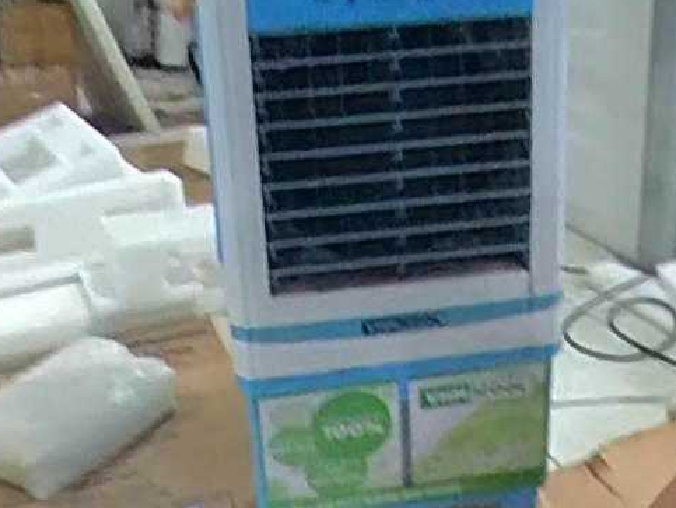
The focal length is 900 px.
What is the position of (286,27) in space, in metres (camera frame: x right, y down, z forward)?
(-0.064, -0.279, 1.089)

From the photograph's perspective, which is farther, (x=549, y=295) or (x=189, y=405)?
(x=189, y=405)

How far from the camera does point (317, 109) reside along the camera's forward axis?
1141mm

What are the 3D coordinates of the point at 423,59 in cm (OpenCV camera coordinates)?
(10.9, -24.7, 113.2)

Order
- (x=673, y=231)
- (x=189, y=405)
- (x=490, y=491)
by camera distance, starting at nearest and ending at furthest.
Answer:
1. (x=490, y=491)
2. (x=189, y=405)
3. (x=673, y=231)

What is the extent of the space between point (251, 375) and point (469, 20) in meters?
0.554

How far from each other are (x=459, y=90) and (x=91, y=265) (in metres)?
1.488

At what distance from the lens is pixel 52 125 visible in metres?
2.798

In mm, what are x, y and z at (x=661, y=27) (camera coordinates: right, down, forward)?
(793, -556, 2191)

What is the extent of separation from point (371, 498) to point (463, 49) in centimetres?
66.4

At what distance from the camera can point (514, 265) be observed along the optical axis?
123.8cm

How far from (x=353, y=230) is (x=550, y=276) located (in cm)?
29.4

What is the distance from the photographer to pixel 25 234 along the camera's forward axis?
246.8cm

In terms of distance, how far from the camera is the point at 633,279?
7.273 feet

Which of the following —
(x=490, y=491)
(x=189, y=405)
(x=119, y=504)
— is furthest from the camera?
(x=189, y=405)

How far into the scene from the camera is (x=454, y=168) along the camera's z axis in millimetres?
1180

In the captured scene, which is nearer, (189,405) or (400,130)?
(400,130)

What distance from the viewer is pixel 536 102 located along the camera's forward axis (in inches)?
46.36

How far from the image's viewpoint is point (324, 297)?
1.204m

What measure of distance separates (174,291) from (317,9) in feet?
4.299

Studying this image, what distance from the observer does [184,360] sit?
220.8cm

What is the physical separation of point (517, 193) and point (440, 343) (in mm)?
234

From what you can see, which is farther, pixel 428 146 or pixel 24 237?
pixel 24 237
